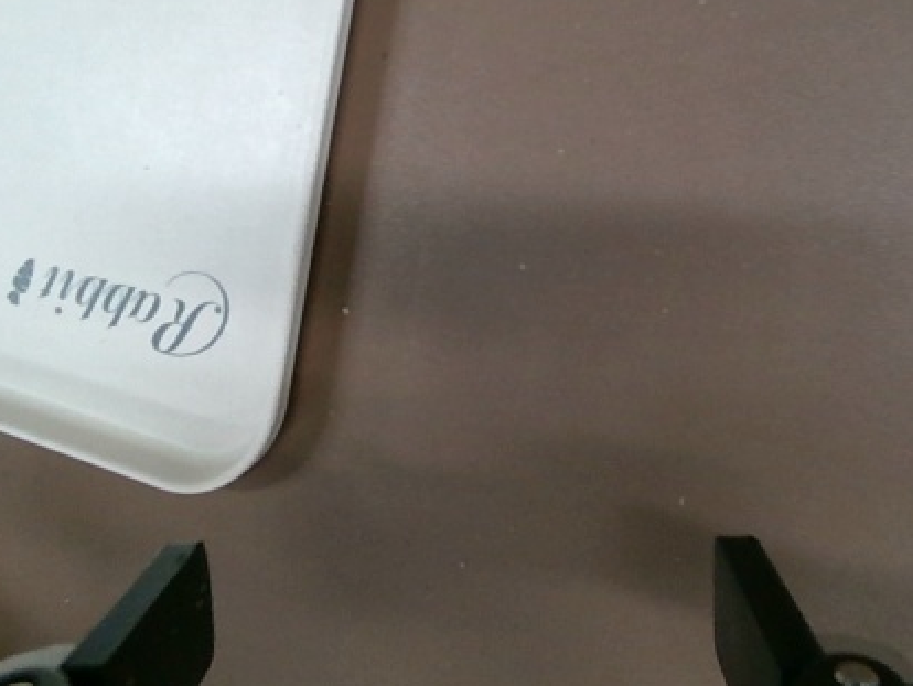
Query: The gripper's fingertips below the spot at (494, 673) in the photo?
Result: No.
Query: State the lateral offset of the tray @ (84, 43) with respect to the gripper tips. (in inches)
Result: 5in left.
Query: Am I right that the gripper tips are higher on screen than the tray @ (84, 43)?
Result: No.
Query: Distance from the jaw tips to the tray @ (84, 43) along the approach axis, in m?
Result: ~0.12m.
